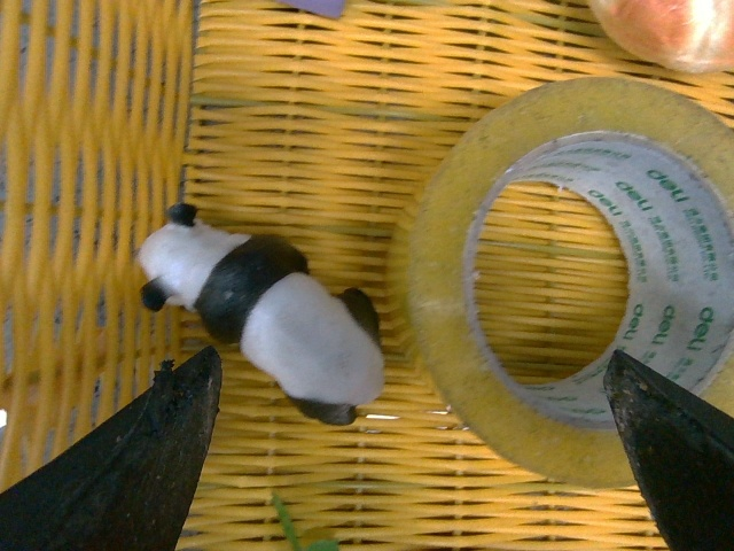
Operator: Looking at this photo, which direction (right or left) should the gripper shift to avoid the panda?
Robot: Right.
Operator: Is the basket located at 306,126 to the right of the tool center point of the end effector? Reply YES or NO.
Robot: NO.
Operator: Moving the tape toward the panda: is that a move to the left or to the right in this view?
Robot: Left.
Operator: On the screen, which way vertically is the tape from the panda? Up or down?
Robot: Up.
Operator: Down or up in the picture: which way must the panda go to end up at the basket located at 306,126?
Robot: Up.
Operator: gripper goes 0.2 metres forward, fingertips short of the basket located at 306,126? Reply YES or NO.
Robot: NO.
